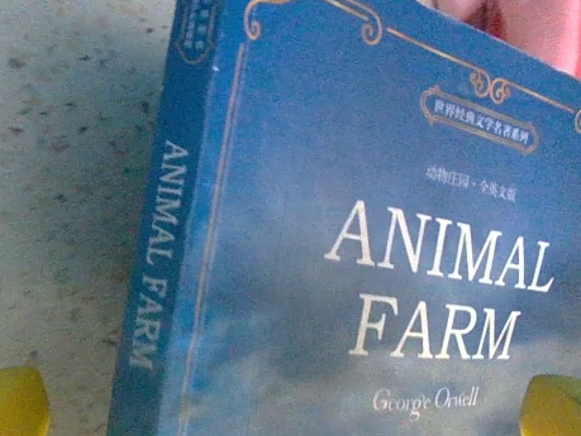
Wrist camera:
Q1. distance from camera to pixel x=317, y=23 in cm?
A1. Estimated at 8.3 centimetres.

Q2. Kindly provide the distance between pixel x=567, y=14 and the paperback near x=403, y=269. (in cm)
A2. Estimated: 19.3 centimetres.

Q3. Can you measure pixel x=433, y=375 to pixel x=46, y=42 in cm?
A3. 12.4 centimetres

